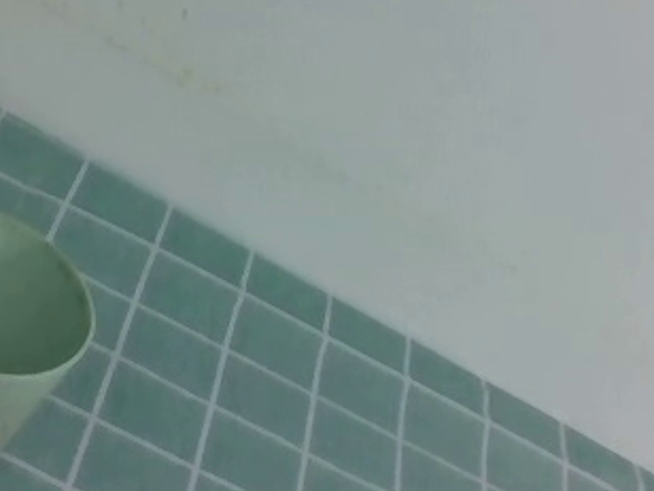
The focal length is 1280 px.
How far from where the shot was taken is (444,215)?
675 mm

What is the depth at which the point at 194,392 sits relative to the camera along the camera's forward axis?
0.59m

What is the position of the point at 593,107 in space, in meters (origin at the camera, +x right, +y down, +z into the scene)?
(0.129, -0.067, 0.631)

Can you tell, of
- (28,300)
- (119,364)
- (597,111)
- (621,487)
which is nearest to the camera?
(28,300)

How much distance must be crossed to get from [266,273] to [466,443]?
13.7cm

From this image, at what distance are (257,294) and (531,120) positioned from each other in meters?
0.17

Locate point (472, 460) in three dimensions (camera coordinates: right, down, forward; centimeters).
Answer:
(7.4, 11.1, 66.9)

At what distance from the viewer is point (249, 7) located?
0.62m

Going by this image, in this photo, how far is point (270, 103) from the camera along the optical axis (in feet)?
2.13

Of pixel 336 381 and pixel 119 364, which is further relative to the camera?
pixel 336 381

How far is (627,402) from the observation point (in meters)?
0.73

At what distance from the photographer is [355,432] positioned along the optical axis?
63.4cm

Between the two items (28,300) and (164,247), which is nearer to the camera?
(28,300)

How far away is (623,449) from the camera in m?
0.75

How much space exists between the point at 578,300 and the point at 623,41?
15.2 cm

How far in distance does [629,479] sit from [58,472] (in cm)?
35.8

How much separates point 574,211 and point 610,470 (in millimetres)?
161

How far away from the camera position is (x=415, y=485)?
2.062 ft

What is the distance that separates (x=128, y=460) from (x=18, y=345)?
3.46 inches

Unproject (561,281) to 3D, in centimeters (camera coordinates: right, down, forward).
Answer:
(12.4, 1.9, 69.1)

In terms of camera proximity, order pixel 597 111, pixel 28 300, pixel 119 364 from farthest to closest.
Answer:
pixel 597 111 > pixel 119 364 > pixel 28 300

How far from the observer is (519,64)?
2.041 feet
